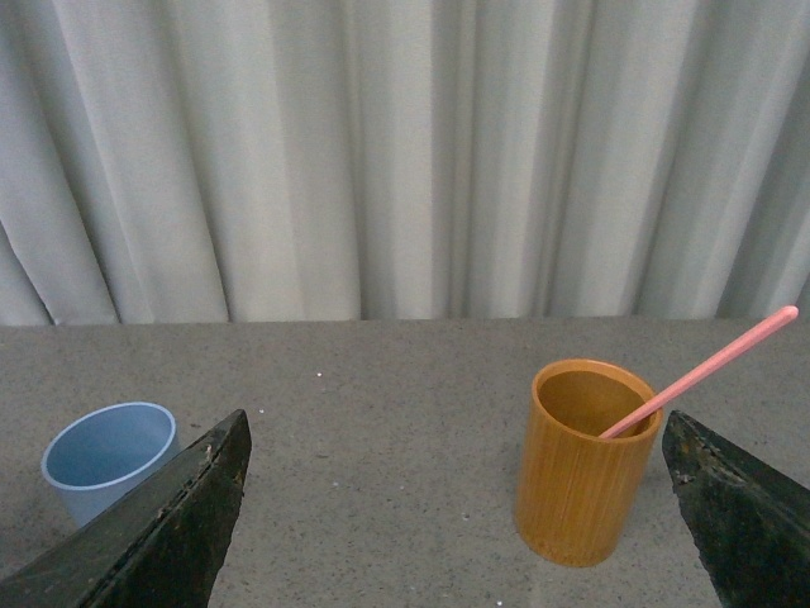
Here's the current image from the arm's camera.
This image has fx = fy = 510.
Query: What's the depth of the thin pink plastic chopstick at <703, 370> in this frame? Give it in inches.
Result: Looks like 11.8 inches.
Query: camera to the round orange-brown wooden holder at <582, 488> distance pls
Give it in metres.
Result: Roughly 0.325 metres from the viewpoint.
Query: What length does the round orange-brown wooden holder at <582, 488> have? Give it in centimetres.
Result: I'd put the round orange-brown wooden holder at <582, 488> at 14.9 centimetres.
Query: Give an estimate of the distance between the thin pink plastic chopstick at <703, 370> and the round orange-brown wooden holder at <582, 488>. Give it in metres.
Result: Roughly 0.105 metres.
